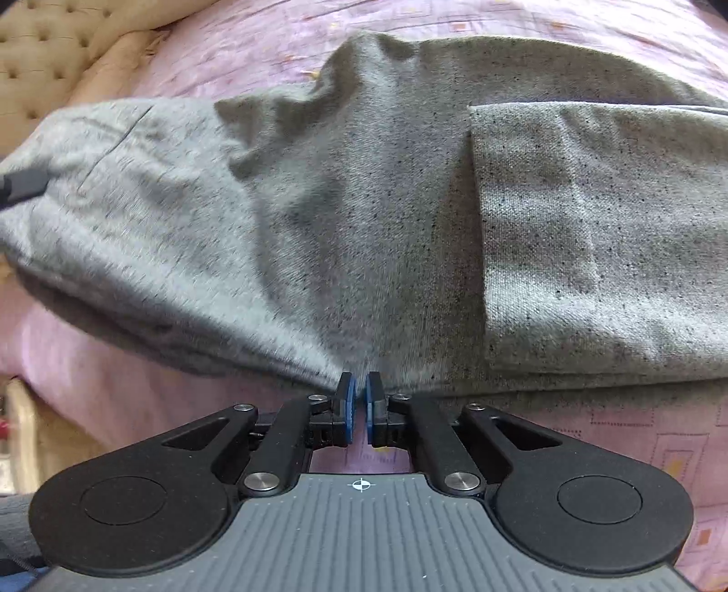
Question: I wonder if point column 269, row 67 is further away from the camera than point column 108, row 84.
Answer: No.

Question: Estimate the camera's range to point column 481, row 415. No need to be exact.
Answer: 82mm.

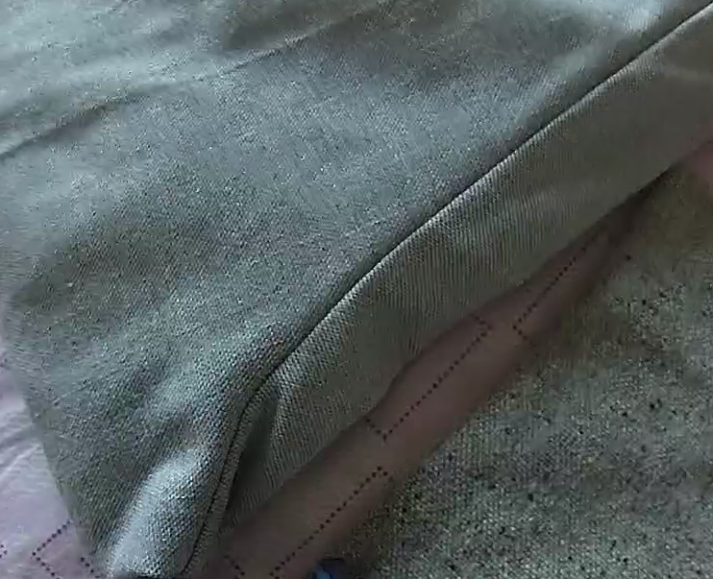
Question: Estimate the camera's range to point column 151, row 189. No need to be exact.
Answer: 161mm.

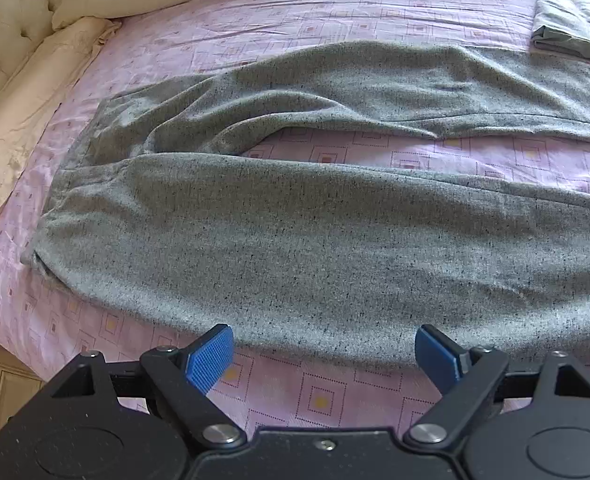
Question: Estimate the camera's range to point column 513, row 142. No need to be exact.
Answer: 289mm.

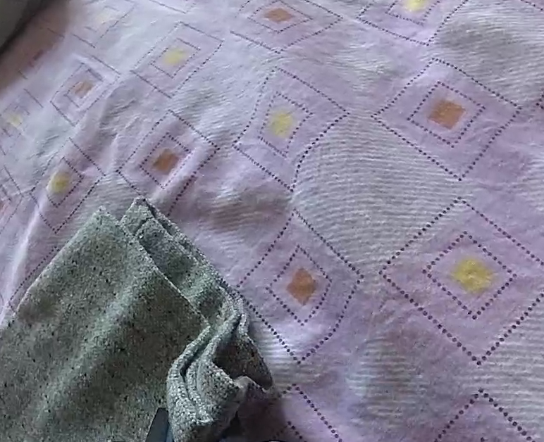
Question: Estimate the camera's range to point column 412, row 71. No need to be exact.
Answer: 181mm.

